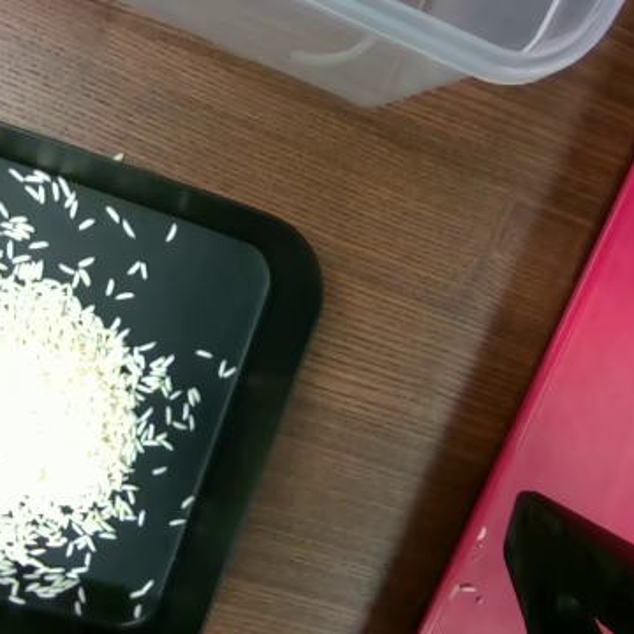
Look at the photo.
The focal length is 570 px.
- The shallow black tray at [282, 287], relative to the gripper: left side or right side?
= right
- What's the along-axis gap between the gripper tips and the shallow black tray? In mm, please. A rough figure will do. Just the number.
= 126
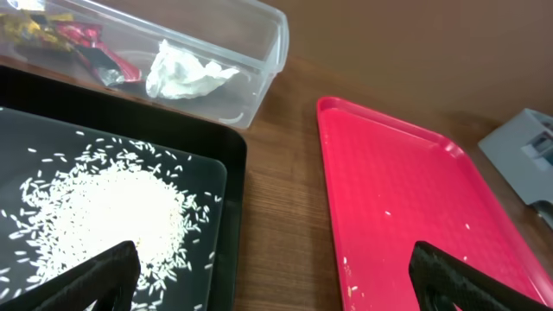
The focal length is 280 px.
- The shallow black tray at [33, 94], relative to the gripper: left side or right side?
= left
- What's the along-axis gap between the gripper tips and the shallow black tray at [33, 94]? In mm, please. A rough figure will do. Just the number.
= 174
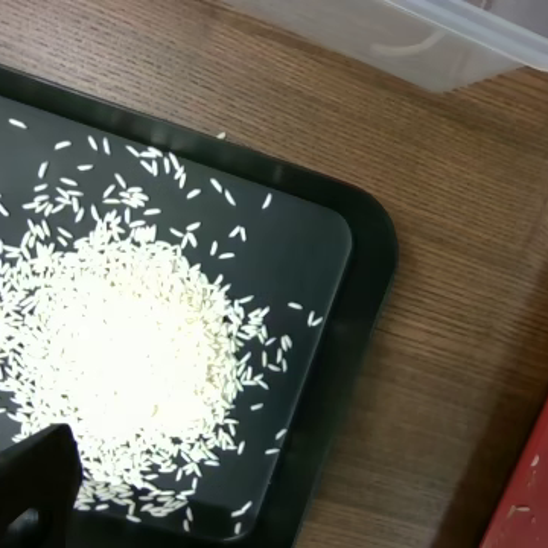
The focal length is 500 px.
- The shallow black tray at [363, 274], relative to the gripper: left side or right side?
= right
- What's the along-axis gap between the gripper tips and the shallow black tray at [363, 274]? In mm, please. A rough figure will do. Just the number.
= 122
